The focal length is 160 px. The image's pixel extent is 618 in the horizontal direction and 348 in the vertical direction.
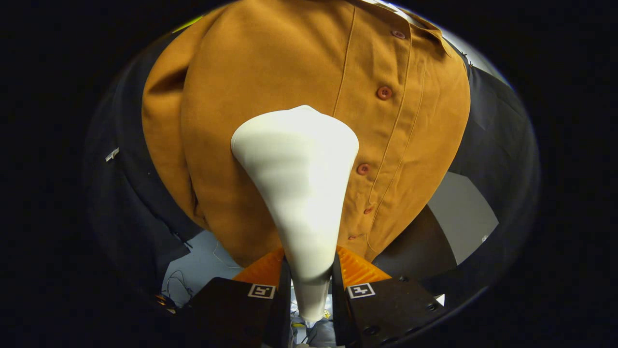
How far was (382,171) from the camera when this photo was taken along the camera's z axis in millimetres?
169

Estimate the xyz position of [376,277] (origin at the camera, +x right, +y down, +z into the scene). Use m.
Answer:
(0.042, 0.073, 0.079)

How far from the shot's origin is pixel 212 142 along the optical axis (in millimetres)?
109

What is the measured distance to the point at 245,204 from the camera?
15.5 centimetres

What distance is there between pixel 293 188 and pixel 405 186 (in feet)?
0.564

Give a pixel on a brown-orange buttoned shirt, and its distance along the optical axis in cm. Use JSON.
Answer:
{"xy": [271, 77], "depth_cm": 8.6}

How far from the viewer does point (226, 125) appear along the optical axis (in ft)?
0.347

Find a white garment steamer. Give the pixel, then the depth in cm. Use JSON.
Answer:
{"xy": [299, 183], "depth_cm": 10.3}

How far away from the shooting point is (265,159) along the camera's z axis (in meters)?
0.104

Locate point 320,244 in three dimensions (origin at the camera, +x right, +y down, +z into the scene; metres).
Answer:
(0.005, 0.052, 0.102)

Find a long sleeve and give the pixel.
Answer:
(164, 144)

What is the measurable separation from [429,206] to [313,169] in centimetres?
26.6

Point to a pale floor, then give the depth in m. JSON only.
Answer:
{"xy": [202, 261], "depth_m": 0.883}

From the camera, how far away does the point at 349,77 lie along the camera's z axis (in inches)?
3.75

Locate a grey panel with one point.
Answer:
[458,218]

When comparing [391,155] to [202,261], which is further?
[202,261]

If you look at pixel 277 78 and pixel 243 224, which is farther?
pixel 243 224

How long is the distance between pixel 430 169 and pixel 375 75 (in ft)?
0.552

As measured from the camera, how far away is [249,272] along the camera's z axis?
0.087 meters

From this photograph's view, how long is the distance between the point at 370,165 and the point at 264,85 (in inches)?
5.20

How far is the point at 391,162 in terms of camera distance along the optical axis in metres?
0.163

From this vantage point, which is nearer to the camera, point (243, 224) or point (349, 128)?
point (349, 128)
